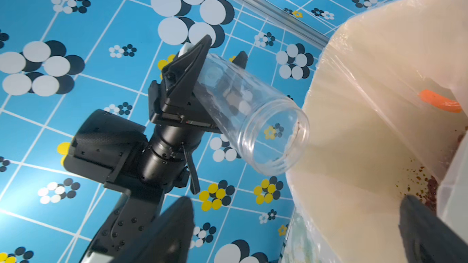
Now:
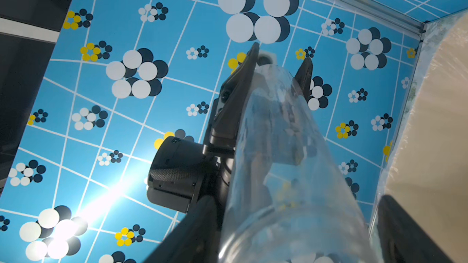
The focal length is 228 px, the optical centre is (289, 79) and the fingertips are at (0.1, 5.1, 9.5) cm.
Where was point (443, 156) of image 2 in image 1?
[330, 124]
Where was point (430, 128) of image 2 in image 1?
[321, 104]
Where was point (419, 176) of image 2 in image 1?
[316, 138]
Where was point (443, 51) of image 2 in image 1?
[328, 51]
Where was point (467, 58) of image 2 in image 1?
[342, 55]
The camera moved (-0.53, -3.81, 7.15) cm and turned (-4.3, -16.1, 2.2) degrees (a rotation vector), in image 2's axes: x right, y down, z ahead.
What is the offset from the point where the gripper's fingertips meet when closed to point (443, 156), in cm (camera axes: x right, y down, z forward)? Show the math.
Match in image 1: (330, 124)
Lens distortion: small
With the camera's turn undone = (330, 124) rotated by (4.3, 16.1, -2.2) degrees = (402, 107)
Parallax in y = 107 - 156 = -49 px
Pixels from centre = 107 - 79 = 28 px
Depth = (focal length * move down - pixels from centre * move ahead) / parallax = (228 * (-3.81) - 28 * 7.15) / (-49) = (-868.68 - 200.2) / (-49) = -1068.88 / (-49) = 21.8 cm
Right of the camera ~ 14.6 cm
Down from the camera ~ 7.0 cm
Offset = (right, down, depth) - fingertips = (14.6, 7.0, 21.8) - (0.1, 5.1, 9.5) = (14.5, 1.9, 12.3) cm
Between the fingers? no
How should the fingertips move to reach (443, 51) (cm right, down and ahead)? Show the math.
Match in image 1: (328, 51)
Lens distortion: small
With the camera's turn undone = (328, 51) rotated by (4.3, 16.1, -2.2) degrees = (399, 27)
Parallax in x = 399 - 443 = -44 px
Pixels from centre = 399 - 289 = 110 px
Depth = (focal length * move right - pixels from centre * move ahead) / parallax = (228 * (-0.53) - 110 * 7.15) / (-44) = (-120.84 - 786.5) / (-44) = -907.34 / (-44) = 20.6 cm
Right of the camera ~ 13.8 cm
Down from the camera ~ -2.3 cm
Offset = (right, down, depth) - fingertips = (13.8, -2.3, 20.6) - (0.1, 5.1, 9.5) = (13.7, -7.4, 11.1) cm
Between the fingers? no
